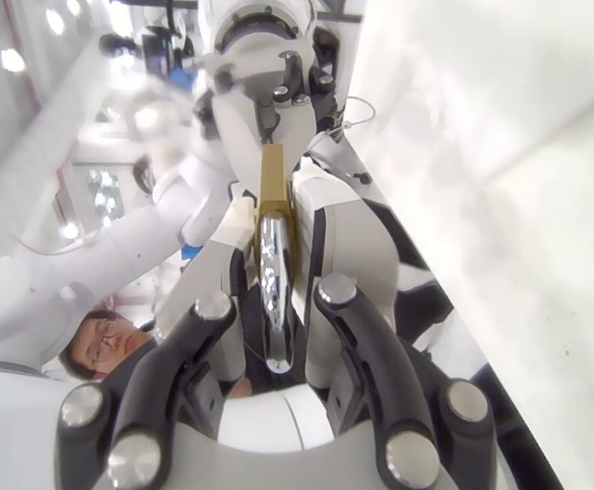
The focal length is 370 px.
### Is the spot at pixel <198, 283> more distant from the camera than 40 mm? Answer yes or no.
Yes.

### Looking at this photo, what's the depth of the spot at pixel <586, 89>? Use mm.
209 mm.

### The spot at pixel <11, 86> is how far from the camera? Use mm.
3803 mm.

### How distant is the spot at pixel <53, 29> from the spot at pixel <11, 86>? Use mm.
1050 mm.

